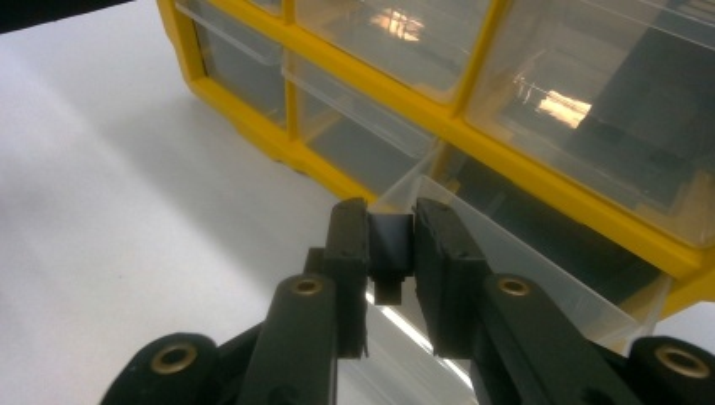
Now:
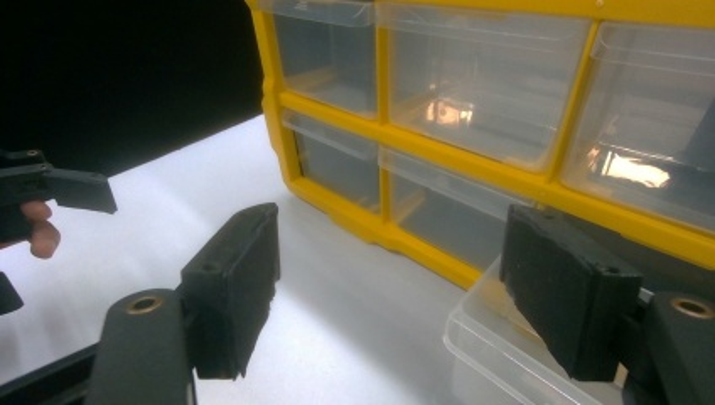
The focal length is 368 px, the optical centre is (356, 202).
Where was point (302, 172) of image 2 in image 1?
[206, 72]
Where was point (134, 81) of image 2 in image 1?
out of view
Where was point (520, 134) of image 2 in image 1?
[432, 57]
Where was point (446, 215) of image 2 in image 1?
[353, 139]
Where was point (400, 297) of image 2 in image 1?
[299, 221]
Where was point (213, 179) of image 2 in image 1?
[98, 67]
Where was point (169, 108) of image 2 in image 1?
out of view
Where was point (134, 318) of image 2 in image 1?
on the gripper
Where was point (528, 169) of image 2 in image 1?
[435, 100]
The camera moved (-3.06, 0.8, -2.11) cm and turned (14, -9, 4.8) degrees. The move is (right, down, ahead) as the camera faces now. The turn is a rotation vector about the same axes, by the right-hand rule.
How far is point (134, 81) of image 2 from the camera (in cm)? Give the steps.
In image 1: out of view, so can't triangulate
Depth ≈ 46.5 cm
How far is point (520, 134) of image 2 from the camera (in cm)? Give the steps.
In image 1: (432, 57)
Lens distortion: small
Without the rotation = (432, 57) rotated by (-14, 9, -4.8) degrees = (479, 142)
Disparity in x = 479 − 520 = -41 px
Pixels from centre = 479 − 356 = 123 px
Depth = (focal length × move right − pixels from centre × move ahead) ÷ disparity = (368 × (-3.06) − 123 × (-2.11)) ÷ (-41) = (-1126.08 − (-259.53)) ÷ (-41) = -866.55 ÷ (-41) = 21.1 cm
